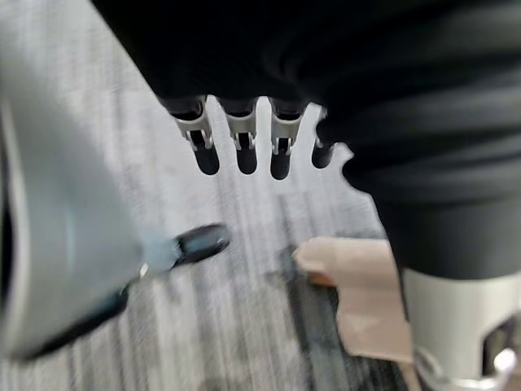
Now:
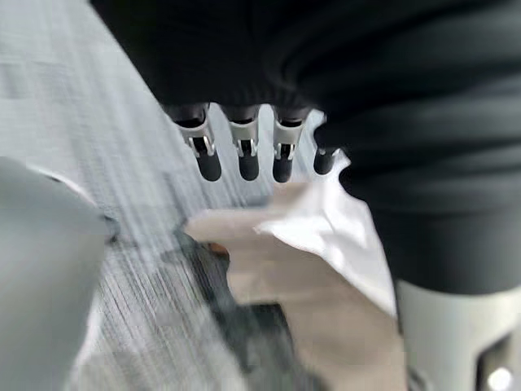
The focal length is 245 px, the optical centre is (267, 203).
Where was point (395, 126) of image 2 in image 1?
on the gripper
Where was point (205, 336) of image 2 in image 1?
[290, 378]
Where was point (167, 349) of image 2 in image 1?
[252, 377]
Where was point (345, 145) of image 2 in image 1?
on the gripper
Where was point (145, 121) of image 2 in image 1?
[271, 147]
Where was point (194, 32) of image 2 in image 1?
on the gripper
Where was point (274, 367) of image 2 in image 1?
out of view
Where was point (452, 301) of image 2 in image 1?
on the gripper
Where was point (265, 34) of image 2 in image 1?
on the gripper
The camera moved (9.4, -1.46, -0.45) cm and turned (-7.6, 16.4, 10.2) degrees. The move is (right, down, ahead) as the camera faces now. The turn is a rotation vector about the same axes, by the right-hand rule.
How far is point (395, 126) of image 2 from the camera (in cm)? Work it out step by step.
In image 1: it moves with the camera, so can't triangulate
Depth ≈ 5.4 cm
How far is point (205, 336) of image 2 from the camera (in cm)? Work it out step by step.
In image 1: (290, 378)
Lens distortion: small
With the camera's turn undone = (290, 378) rotated by (7.6, -16.4, -10.2) degrees = (246, 332)
Parallax in x = 246 − 205 = 41 px
Pixels from centre = 246 − 267 = -21 px
Depth = (focal length × move right − pixels from centre × move ahead) / parallax = (245 × 9.4 − (-21) × (-0.45)) / 41 = (2303 − 9.45) / 41 = 2293.55 / 41 = 55.9 cm
